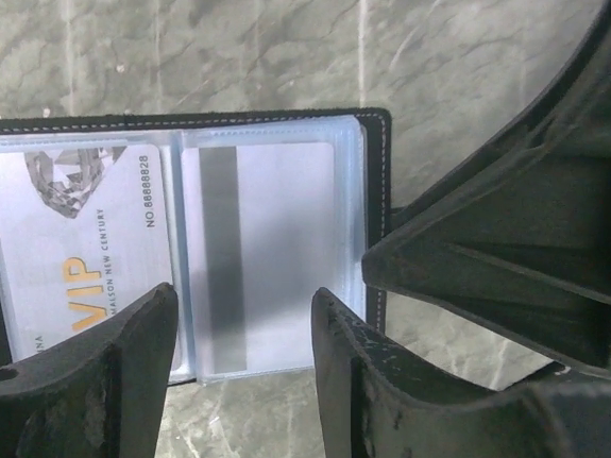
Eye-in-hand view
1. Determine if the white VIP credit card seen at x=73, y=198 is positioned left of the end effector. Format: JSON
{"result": true}
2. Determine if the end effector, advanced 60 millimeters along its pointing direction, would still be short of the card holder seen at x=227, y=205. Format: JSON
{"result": false}
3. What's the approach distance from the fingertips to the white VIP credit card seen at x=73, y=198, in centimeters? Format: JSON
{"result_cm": 2.5}
